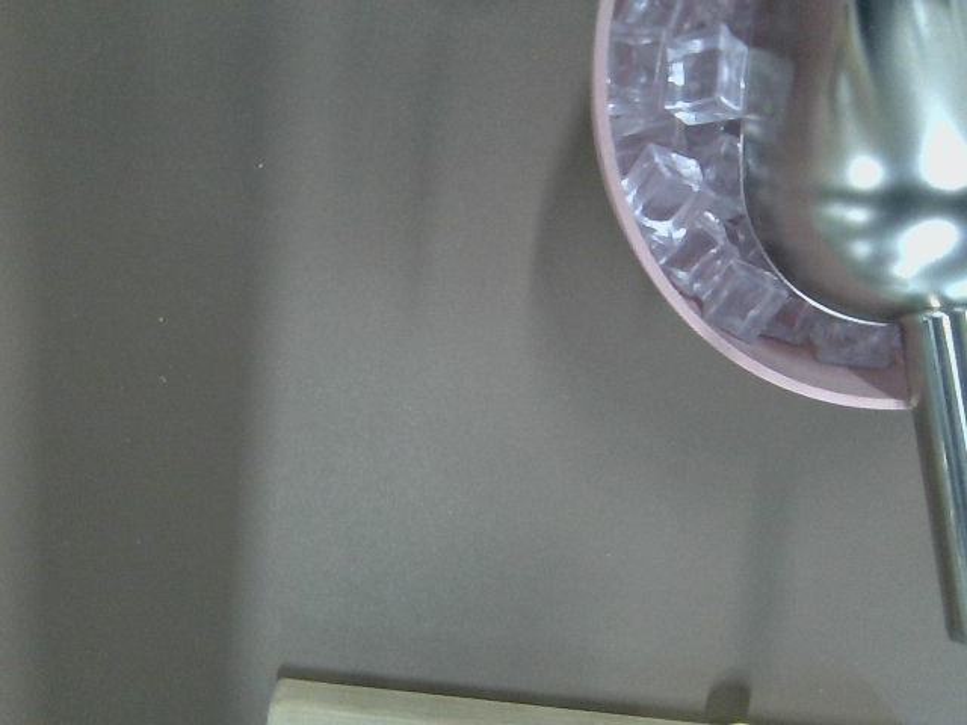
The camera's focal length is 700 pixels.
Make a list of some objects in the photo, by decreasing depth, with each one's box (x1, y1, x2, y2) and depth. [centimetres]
clear plastic cube: [763, 296, 822, 344]; 24.5 cm
clear plastic cube: [810, 316, 901, 369]; 24.0 cm
clear plastic cube: [657, 213, 737, 298]; 23.1 cm
clear plastic cube: [703, 260, 789, 343]; 23.0 cm
clear plastic cube: [665, 24, 748, 125]; 22.5 cm
pink bowl: [592, 0, 910, 409]; 22.5 cm
clear plastic cube: [607, 32, 665, 97]; 22.2 cm
clear plastic cube: [623, 143, 710, 237]; 22.1 cm
metal scoop: [743, 0, 967, 642]; 20.4 cm

